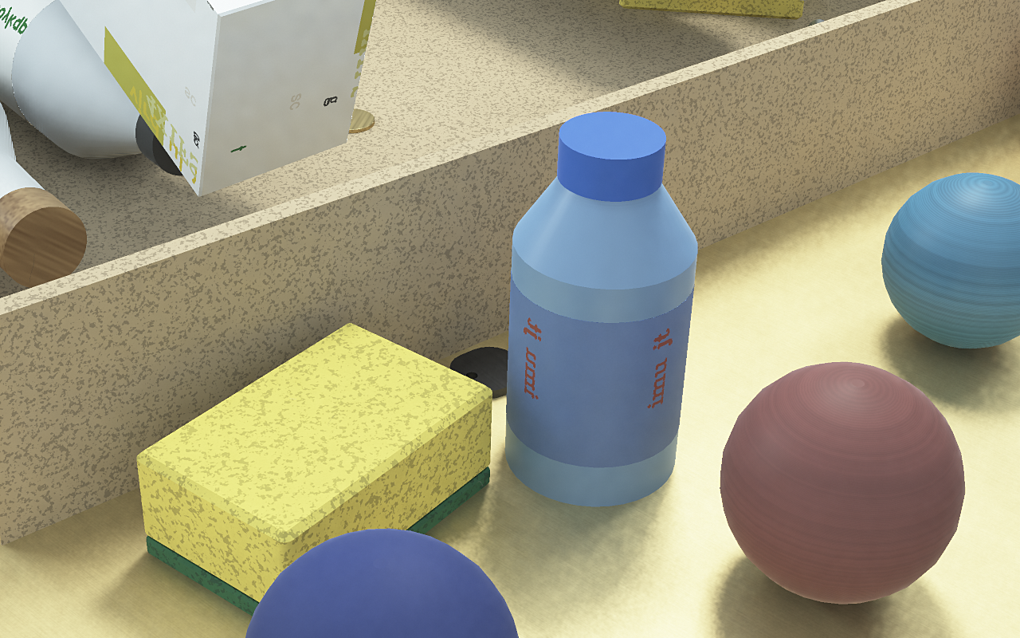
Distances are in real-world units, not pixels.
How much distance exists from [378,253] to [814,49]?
8.01 inches

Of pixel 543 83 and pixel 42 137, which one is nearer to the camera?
pixel 42 137

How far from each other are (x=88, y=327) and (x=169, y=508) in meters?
0.056

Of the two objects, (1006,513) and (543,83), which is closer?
(1006,513)

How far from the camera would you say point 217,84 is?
0.536m

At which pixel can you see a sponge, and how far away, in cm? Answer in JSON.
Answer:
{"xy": [314, 462], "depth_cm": 44.9}

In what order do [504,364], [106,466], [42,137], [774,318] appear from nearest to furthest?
[106,466], [504,364], [774,318], [42,137]

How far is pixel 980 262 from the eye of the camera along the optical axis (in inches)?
21.03

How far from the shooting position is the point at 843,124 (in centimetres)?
65.1

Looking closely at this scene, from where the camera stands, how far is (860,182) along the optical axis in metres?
0.677

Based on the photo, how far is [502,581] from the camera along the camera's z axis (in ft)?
1.521

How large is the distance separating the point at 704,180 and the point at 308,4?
166 millimetres

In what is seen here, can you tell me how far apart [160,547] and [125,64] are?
20.6 cm

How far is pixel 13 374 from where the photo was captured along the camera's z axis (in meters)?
0.447

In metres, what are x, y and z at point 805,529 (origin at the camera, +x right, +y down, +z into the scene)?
(0.077, 0.055, 0.425)

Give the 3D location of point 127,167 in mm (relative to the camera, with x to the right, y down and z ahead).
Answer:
(-155, -62, 662)

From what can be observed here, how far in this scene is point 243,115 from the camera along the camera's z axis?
55.7cm

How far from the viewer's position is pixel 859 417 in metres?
0.426

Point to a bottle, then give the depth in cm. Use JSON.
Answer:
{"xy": [599, 319], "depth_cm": 45.7}
